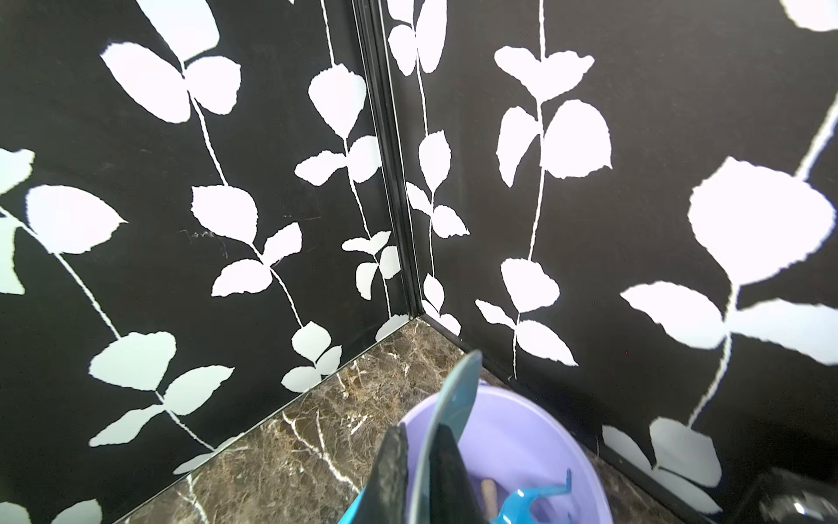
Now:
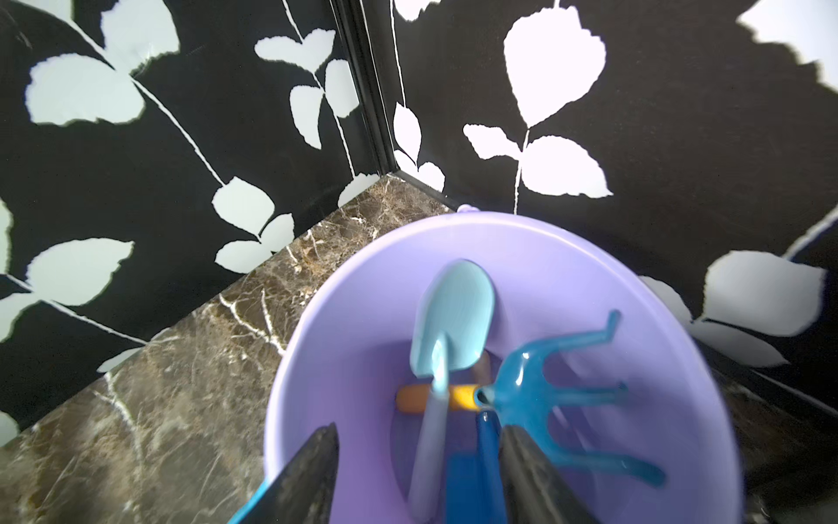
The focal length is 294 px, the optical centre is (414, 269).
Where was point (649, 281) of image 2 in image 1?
[613, 432]
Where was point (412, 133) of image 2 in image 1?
[437, 293]
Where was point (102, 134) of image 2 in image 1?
[243, 299]
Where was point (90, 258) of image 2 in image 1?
[205, 379]
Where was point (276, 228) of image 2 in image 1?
[328, 356]
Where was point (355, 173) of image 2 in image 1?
[391, 314]
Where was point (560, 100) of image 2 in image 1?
[538, 304]
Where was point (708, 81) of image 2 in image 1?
[614, 318]
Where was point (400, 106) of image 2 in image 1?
[429, 276]
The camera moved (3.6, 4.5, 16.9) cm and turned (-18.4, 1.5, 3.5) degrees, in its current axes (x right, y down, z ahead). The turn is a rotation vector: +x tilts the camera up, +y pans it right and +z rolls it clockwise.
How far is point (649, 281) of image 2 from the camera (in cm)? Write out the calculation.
In image 1: (613, 432)
Lens distortion: small, but non-square pixels can throw off triangulation
Estimated depth: about 33.3 cm
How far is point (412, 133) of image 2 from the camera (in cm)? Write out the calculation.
In image 1: (437, 293)
Lens distortion: small, but non-square pixels can throw off triangulation
Estimated depth: about 50.1 cm
